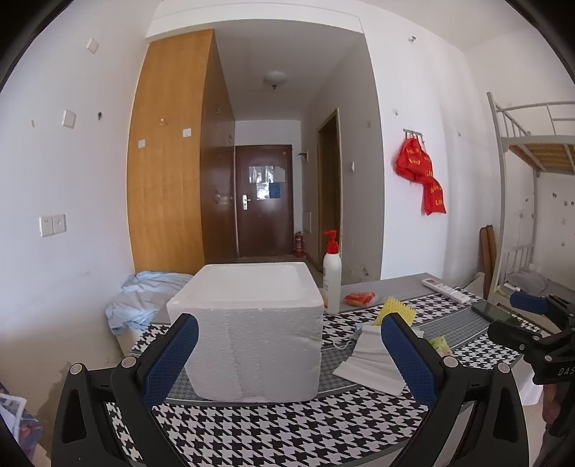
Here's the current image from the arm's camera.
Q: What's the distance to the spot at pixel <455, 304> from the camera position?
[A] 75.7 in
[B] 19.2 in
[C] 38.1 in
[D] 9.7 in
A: B
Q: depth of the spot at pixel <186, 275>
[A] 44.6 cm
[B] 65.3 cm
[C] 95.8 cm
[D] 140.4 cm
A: D
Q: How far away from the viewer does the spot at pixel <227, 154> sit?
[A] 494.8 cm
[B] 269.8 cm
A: B
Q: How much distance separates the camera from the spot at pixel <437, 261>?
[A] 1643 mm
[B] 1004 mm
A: A
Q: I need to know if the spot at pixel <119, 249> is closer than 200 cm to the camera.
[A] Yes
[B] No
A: A
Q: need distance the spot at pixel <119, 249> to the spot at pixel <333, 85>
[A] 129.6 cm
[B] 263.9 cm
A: B
